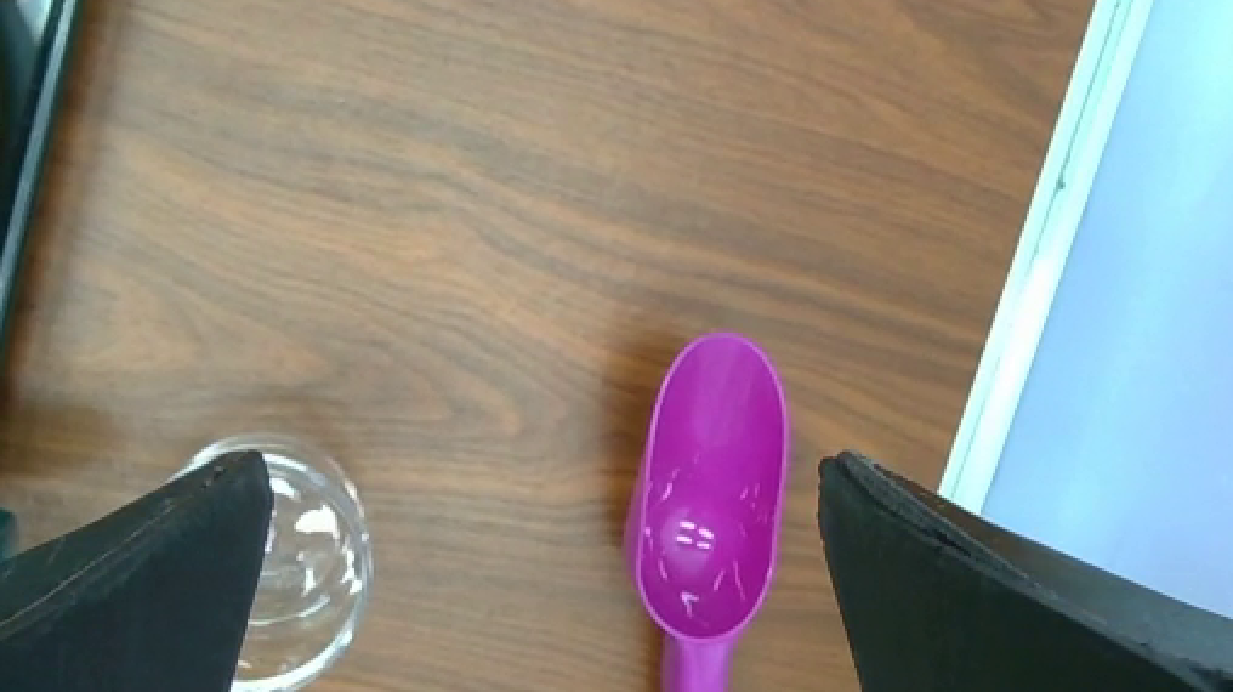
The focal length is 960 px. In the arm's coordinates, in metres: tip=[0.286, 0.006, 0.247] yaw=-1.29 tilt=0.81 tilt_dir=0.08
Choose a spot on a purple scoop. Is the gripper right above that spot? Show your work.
Purple scoop: pixel (707, 511)
Spot straight below the gripper: (426, 349)
Error right in the picture: about 0.112 m
Error up in the picture: about -0.067 m
Picture right, in the arm's axes = (cos(yaw), sin(yaw)) = (cos(-1.29), sin(-1.29)) = (0.277, -0.961)
Picture up, in the arm's axes = (-sin(yaw), cos(yaw)) = (0.961, 0.277)
Move = error right * picture right + error up * picture up = 0.112 * (0.277, -0.961) + (-0.067) * (0.961, 0.277) = (-0.033, -0.126) m
New position = tip + move = (0.286, 0.006) + (-0.033, -0.126) = (0.253, -0.120) m
Length of the move = sqrt((-0.033)^2 + (-0.126)^2) = 0.130 m
Lined up (within 0.02 m)? 0.130 >= 0.02, so no
